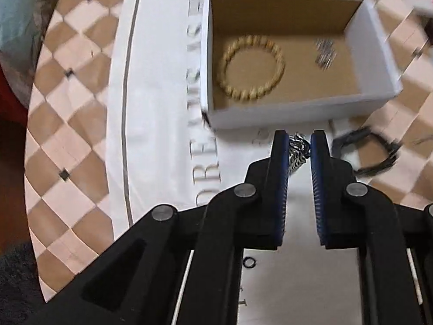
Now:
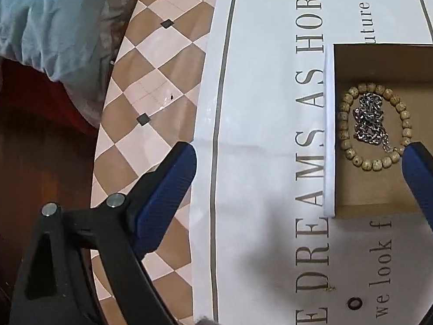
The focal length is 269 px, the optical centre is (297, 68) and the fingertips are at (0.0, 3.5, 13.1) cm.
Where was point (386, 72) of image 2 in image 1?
[258, 21]
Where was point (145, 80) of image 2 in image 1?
[70, 42]
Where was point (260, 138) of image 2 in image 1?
[160, 79]
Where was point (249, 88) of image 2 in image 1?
[151, 41]
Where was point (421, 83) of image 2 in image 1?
[292, 33]
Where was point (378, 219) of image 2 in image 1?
[258, 139]
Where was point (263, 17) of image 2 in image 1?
out of view
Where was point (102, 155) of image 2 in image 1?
[35, 111]
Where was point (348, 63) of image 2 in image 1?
[223, 13]
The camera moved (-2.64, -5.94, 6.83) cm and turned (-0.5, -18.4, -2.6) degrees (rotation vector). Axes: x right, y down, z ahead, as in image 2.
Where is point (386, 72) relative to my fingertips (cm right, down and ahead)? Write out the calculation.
Same point in image 1: (258, 21)
Lens distortion: small
With the camera's turn undone = (258, 21) rotated by (0.5, 18.4, 2.6) degrees = (347, 18)
Shift in y = 18 − 72 = -54 px
Pixels from centre = 18 − 68 = -50 px
Depth = (focal length × move down − pixels from centre × move ahead) ÷ shift = (269 × (-5.94) − (-50) × 6.83) ÷ (-54) = (-1597.86 − (-341.5)) ÷ (-54) = -1256.36 ÷ (-54) = 23.3 cm
Right of the camera ≈ 8.1 cm
Down from the camera ≈ 0.4 cm
From the fingertips = (right, down, depth) − fingertips = (8.1, 0.4, 23.3) − (0.0, 3.5, 13.1) = (8.1, -3.1, 10.2) cm
Between the fingers? no
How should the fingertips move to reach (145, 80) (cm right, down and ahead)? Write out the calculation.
Same point in image 1: (70, 42)
Lens distortion: too large to triangulate
Estimated depth ≈ 26.3 cm
Right of the camera ≈ -16.8 cm
Down from the camera ≈ 1.3 cm
From the fingertips = (right, down, depth) − fingertips = (-16.8, 1.3, 26.3) − (0.0, 3.5, 13.1) = (-16.8, -2.2, 13.2) cm
Between the fingers? no
